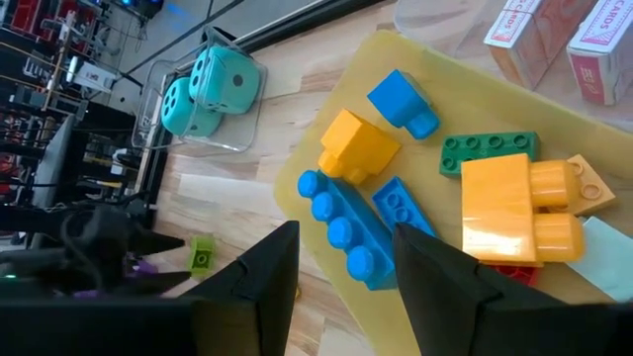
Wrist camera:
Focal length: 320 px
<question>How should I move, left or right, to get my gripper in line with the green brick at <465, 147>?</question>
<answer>right</answer>
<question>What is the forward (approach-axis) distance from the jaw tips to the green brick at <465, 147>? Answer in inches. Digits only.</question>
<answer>5.7</answer>
